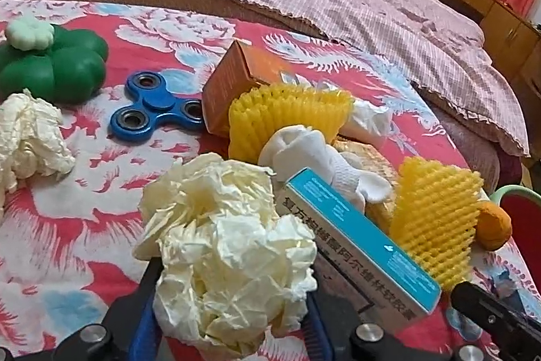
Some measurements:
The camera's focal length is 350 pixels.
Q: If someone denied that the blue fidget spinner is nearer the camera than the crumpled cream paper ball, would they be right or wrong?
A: Right
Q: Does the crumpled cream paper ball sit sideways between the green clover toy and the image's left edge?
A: No
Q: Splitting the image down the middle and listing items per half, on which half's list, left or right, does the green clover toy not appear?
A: Right
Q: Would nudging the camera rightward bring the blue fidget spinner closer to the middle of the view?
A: No
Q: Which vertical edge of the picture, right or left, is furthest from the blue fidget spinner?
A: Right
